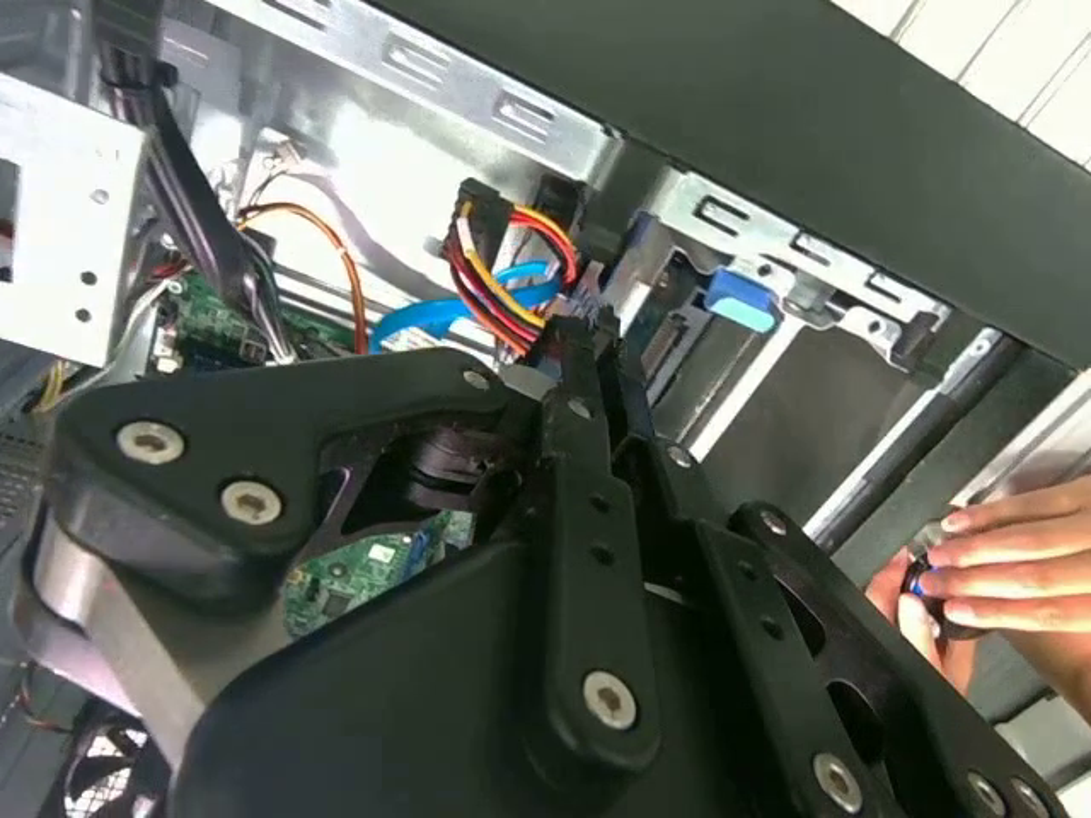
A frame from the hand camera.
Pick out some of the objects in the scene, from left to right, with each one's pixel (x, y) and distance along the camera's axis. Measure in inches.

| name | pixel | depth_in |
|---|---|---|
| metal drive bracket | [79, 167] | 5.4 |
| black computer fan | [113, 769] | 13.2 |
| black cable bundle | [126, 33] | 4.6 |
| green circuit board | [210, 334] | 12.4 |
| orange wire | [248, 215] | 11.3 |
| green circuit board | [321, 590] | 16.3 |
| multicolored power cable | [515, 326] | 6.5 |
| blue plastic latch | [730, 295] | 6.4 |
| metal drive bracket | [812, 280] | 6.7 |

